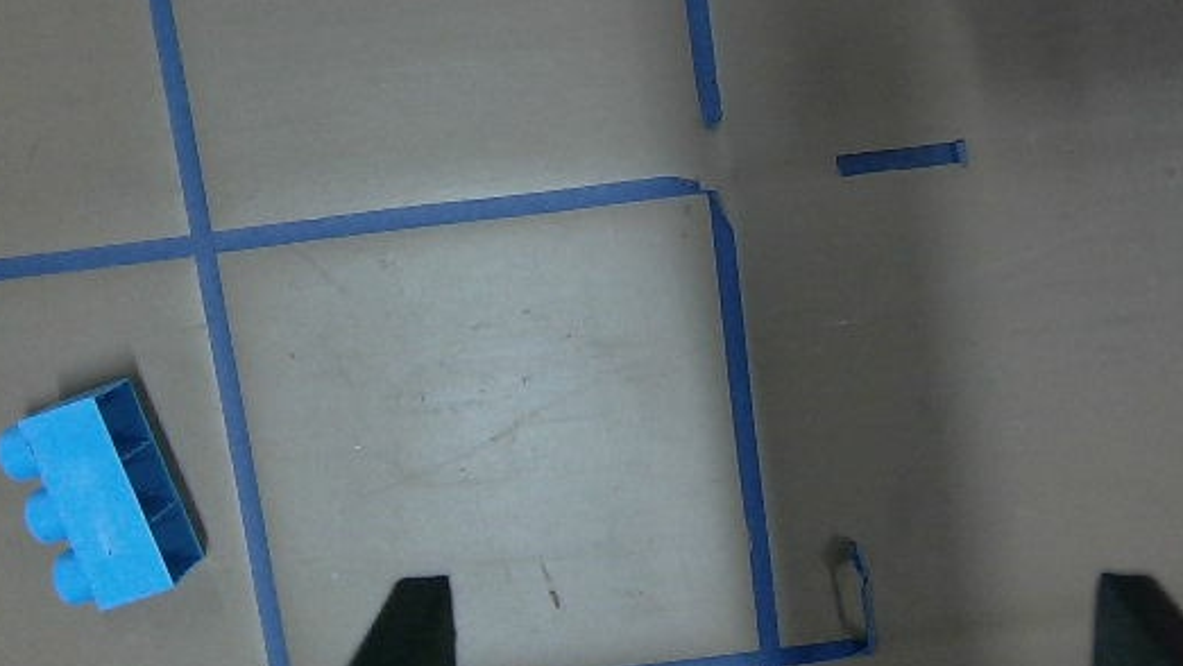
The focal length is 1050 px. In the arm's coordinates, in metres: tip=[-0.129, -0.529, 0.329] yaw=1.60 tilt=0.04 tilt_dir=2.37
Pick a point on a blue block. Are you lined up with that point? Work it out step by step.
Blue block: pixel (107, 499)
Where the gripper would land: (710, 277)
Offset right in the image ≈ -0.274 m
Offset up in the image ≈ -0.089 m
Image right, in the arm's axes = (cos(yaw), sin(yaw)) = (cos(1.60), sin(1.60)) = (-0.029, 1.000)
Image up, in the arm's axes = (-sin(yaw), cos(yaw)) = (-1.000, -0.029)
Move = offset right · image right + offset up · image up = -0.274 · (-0.029, 1.000) + (-0.089) · (-1.000, -0.029) = (0.097, -0.271) m
Goal = tip + move = (-0.129, -0.529) + (0.097, -0.271) = (-0.032, -0.800) m
Length of the move = √(0.097² + (-0.271)²) = 0.288 m
Lined up (within 0.02 m)? 0.288 ≥ 0.02, so no
